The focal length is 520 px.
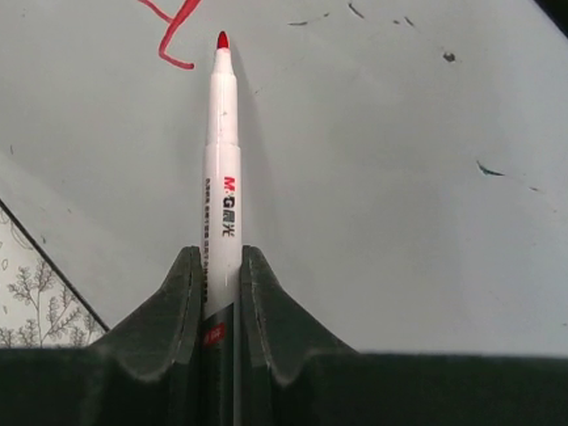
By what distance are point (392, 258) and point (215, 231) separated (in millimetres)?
67

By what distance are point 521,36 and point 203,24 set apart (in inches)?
3.54

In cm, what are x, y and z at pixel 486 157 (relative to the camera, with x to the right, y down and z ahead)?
(5.1, -1.4, 13.7)

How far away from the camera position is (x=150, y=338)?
3.07 inches

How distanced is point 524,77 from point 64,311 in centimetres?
30.0

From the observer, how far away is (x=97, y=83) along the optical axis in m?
0.201

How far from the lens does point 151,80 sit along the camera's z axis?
18.3 cm

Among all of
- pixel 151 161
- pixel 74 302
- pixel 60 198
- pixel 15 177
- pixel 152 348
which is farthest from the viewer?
pixel 74 302

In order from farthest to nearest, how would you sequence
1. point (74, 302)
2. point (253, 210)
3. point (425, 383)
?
point (74, 302), point (253, 210), point (425, 383)

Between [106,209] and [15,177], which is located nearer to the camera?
[106,209]

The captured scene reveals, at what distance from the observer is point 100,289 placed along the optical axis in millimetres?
300

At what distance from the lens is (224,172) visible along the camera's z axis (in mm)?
127

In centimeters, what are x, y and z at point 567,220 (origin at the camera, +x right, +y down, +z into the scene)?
(7.0, 0.2, 13.6)

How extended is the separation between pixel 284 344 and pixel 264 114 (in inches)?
3.93

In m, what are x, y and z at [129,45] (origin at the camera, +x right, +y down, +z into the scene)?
(-0.056, -0.061, 0.180)

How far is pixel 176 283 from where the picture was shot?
0.107m

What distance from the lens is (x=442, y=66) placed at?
0.130 m

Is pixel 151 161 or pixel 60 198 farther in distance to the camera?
pixel 60 198

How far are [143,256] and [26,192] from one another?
9.9 centimetres

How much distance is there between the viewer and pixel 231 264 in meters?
0.121

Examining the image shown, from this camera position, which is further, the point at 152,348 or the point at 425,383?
the point at 152,348

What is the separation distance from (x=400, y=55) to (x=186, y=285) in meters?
0.079

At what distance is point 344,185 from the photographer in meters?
0.162
